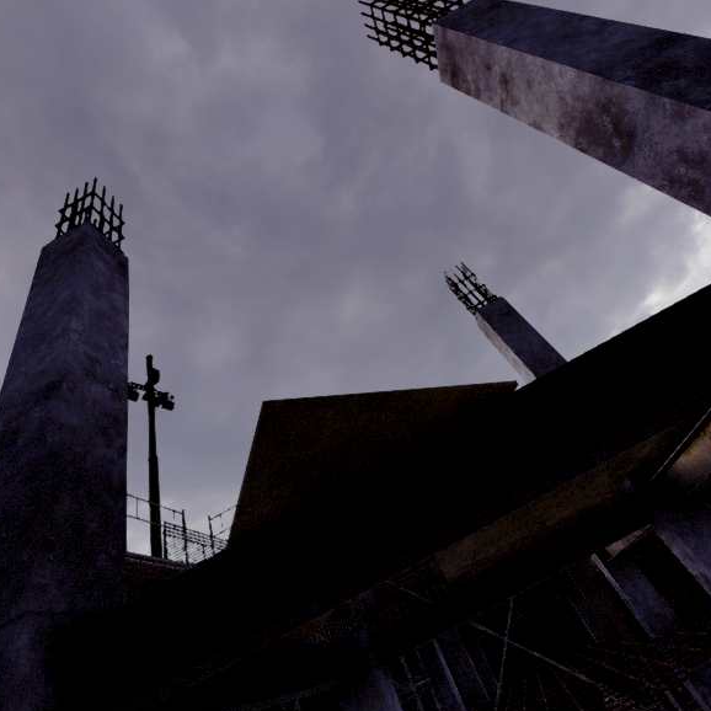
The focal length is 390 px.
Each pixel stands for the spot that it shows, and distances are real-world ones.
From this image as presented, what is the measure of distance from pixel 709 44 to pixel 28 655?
16.9 feet

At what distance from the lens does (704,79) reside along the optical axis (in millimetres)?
2363

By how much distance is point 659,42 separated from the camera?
2714mm

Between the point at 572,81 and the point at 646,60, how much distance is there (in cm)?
47

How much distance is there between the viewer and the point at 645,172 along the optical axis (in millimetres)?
2799

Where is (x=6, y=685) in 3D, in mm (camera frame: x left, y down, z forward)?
(1521, 1443, 1740)

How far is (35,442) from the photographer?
2.60m

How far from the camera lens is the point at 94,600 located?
2.25 metres

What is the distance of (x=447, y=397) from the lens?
5.38 ft

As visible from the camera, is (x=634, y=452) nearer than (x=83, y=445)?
No

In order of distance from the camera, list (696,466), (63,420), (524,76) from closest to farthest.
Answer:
(63,420) < (524,76) < (696,466)

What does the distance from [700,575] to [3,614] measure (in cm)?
715

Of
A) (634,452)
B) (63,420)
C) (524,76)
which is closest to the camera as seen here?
(63,420)

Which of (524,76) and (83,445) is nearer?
(83,445)

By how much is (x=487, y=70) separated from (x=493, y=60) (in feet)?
0.52

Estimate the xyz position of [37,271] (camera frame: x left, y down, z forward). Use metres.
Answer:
(3.31, -0.88, 4.13)

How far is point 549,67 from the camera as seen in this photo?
10.2 ft

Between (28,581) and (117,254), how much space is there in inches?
148

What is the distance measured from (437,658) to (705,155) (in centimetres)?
1080

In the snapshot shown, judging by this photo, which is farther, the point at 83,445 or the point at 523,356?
the point at 523,356

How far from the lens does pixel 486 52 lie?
3.71 meters

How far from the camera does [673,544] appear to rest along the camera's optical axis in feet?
17.6

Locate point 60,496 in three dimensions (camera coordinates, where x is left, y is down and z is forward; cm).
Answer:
(177, 85, 239)
